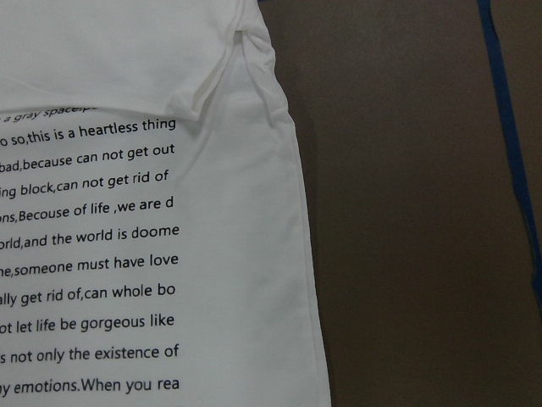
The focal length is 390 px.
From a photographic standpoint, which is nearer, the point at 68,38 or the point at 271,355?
the point at 271,355

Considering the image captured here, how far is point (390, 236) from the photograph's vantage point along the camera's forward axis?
0.28 meters

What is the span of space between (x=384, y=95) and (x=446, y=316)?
0.552 feet

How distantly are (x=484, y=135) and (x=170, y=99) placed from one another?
24.6 cm

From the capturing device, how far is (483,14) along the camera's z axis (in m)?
0.30

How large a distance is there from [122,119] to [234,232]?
13.9 cm

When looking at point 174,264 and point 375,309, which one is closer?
point 375,309

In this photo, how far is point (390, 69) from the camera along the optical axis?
1.008 feet

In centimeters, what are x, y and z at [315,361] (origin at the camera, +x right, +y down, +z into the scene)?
(3.0, 11.1, 27.3)

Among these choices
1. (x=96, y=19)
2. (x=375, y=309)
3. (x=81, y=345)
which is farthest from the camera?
(x=96, y=19)

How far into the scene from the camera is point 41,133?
1.116ft

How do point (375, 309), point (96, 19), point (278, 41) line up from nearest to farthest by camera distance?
1. point (375, 309)
2. point (278, 41)
3. point (96, 19)

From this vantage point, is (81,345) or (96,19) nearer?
(81,345)

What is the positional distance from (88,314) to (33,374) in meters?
0.06

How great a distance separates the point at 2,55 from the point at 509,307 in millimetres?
471

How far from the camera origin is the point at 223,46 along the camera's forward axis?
12.78 inches

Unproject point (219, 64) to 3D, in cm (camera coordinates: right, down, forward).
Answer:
(-4.3, -11.4, 32.2)

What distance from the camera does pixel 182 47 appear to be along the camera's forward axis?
332mm

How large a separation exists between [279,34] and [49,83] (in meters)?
0.21

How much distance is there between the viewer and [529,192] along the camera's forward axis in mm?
275

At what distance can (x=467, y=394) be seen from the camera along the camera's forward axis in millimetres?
256

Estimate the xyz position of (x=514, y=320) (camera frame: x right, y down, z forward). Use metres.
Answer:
(0.162, 0.079, 0.261)

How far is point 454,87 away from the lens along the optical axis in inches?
11.70
